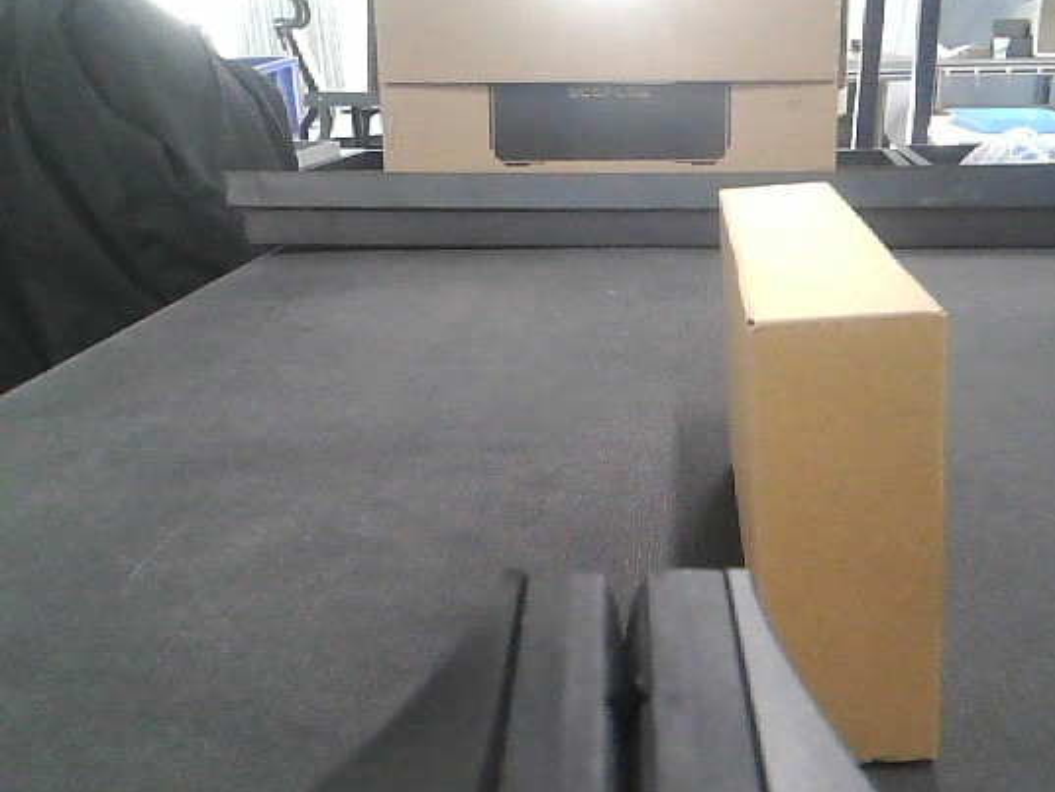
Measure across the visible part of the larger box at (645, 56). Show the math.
Physical size ≈ 46.6 cm
Endpoints: (382, 56), (843, 56)
Size in pixels = 843 - 382 = 461 px
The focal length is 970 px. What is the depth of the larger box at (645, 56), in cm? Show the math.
Distance from the camera = focal length × physical size / size in pixels = 970 × 46.6 / 461 = 98.1 cm
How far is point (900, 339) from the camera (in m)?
0.263
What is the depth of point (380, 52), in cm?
99.7
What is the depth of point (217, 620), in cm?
40.1
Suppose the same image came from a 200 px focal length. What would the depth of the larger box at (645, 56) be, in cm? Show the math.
Distance from the camera = focal length × physical size / size in pixels = 200 × 46.6 / 461 = 20.2 cm
